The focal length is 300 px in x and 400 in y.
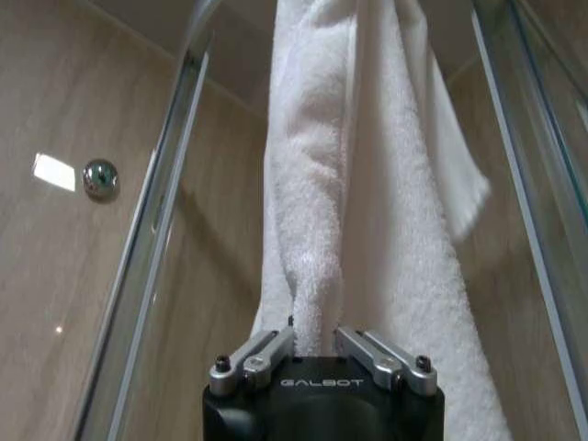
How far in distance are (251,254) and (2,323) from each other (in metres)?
0.647

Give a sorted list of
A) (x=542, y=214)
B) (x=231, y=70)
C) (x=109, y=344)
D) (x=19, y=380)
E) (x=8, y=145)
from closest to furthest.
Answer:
1. (x=542, y=214)
2. (x=109, y=344)
3. (x=19, y=380)
4. (x=8, y=145)
5. (x=231, y=70)

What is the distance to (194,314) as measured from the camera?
2.963 feet

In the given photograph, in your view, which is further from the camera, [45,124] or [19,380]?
[45,124]

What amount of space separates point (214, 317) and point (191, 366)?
4.91 inches

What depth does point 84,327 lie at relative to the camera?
2.480ft

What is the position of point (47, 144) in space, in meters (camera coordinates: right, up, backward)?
(-0.695, 0.165, -0.821)

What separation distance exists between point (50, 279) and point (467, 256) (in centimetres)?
113.0

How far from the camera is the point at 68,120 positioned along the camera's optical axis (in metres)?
0.866

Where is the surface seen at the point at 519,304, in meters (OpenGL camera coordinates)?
(0.554, -0.151, -0.742)

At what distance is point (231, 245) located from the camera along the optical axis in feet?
3.375

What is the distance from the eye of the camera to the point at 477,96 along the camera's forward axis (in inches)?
39.54

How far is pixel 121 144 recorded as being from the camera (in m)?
0.924

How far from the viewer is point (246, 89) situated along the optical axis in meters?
1.179

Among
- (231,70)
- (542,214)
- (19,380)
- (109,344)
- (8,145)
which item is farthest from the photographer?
(231,70)

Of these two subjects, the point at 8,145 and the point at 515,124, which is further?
the point at 8,145

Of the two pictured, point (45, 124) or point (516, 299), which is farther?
point (45, 124)

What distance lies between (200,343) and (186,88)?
542 millimetres

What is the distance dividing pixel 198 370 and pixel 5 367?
1.402 ft

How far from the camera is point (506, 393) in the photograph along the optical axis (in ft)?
2.319

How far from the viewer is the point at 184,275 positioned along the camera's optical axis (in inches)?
36.22

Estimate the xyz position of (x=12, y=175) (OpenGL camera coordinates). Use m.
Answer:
(-0.735, 0.092, -0.763)

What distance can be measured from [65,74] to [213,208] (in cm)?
52.5
